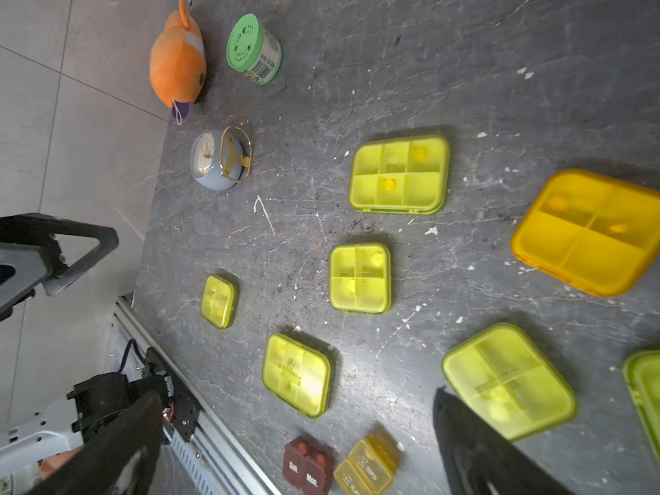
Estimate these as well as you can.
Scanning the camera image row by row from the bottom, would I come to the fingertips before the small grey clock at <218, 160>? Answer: yes
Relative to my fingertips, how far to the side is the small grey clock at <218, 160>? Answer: 0.129 m left
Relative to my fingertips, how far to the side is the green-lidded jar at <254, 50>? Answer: 0.072 m left
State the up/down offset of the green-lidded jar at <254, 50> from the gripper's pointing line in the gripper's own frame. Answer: 0.145 m up
